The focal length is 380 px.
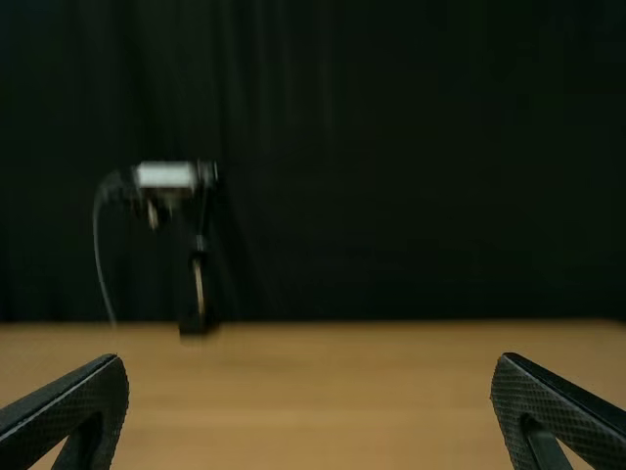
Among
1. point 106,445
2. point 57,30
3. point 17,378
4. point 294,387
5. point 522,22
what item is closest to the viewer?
point 106,445

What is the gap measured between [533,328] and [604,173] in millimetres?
306

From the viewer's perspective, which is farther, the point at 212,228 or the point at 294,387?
the point at 212,228

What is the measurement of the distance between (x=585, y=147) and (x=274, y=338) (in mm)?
625

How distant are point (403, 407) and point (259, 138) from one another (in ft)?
1.662

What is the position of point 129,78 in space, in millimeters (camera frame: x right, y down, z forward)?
(-328, -293, 698)

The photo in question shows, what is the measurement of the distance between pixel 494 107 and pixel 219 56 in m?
0.495

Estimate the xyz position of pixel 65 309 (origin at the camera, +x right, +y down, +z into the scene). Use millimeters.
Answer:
(-512, 155, 796)

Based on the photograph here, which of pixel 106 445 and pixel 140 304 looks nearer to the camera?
pixel 106 445

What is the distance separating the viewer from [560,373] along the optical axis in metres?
0.486

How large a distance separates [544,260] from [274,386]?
544mm

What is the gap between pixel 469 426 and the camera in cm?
40.0

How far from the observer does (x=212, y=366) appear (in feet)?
1.745

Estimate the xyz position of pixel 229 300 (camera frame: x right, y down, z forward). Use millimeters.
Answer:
(-158, 129, 776)

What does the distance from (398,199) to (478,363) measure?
31.2cm

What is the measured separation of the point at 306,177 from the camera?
711 millimetres

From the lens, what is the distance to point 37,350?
597 mm

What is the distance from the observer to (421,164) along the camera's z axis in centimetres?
68.5

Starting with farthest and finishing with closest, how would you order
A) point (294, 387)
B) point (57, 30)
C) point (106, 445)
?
point (57, 30), point (294, 387), point (106, 445)

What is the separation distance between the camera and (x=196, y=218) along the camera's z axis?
69.2 cm

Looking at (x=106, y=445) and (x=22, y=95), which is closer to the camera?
(x=106, y=445)

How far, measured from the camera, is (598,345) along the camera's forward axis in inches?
21.72
